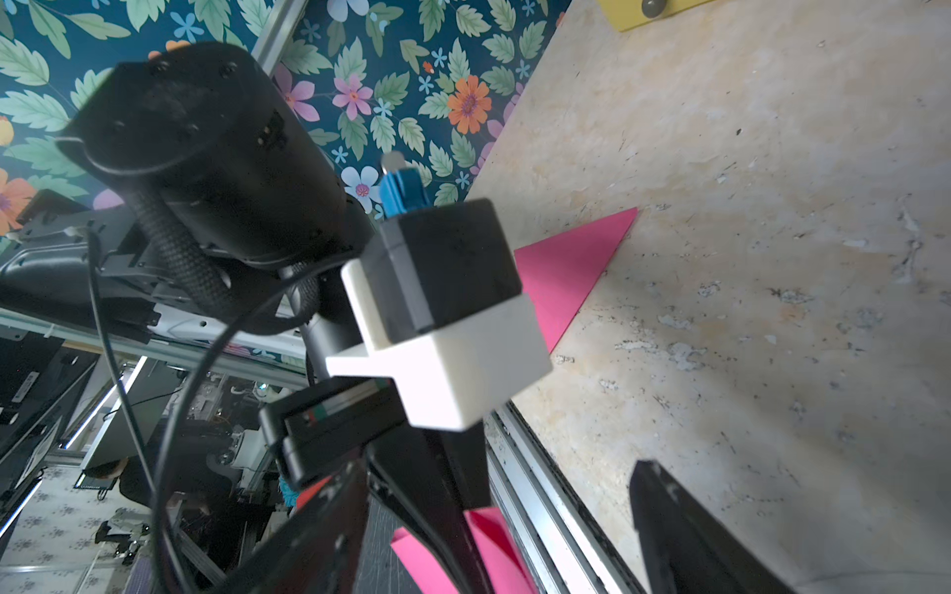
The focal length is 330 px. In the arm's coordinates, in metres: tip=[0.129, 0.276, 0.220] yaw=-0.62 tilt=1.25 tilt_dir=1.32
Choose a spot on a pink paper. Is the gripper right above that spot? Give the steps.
Pink paper: pixel (487, 522)
Where the gripper would land: (742, 518)
Error right in the picture ≈ -0.033 m
Error up in the picture ≈ -0.007 m
Picture right, in the arm's axes = (cos(yaw), sin(yaw)) = (cos(-0.62), sin(-0.62)) = (0.814, -0.581)
Picture up, in the arm's axes = (-sin(yaw), cos(yaw)) = (0.581, 0.814)
Move = error right × picture right + error up × picture up = -0.033 × (0.814, -0.581) + (-0.007) × (0.581, 0.814) = (-0.031, 0.013) m
New position = tip + move = (0.129, 0.276) + (-0.031, 0.013) = (0.098, 0.289) m
Length of the move = √((-0.031)² + 0.013²) = 0.034 m
Lined up (within 0.02 m)? 0.034 ≥ 0.02, so no
